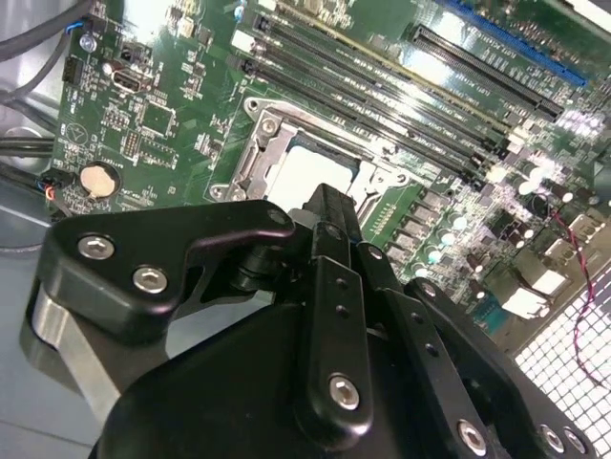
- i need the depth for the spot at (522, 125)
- approx. 21.0 cm
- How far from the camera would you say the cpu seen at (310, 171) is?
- approx. 21.6 cm
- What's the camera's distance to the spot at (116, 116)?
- approx. 21.1 cm
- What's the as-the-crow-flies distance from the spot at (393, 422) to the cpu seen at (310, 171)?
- approx. 16.2 cm
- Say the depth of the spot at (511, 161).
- approx. 20.0 cm
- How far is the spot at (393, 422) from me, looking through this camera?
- approx. 7.0 cm
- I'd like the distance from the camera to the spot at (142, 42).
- approx. 19.3 cm
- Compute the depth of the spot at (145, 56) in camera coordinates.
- approx. 19.6 cm
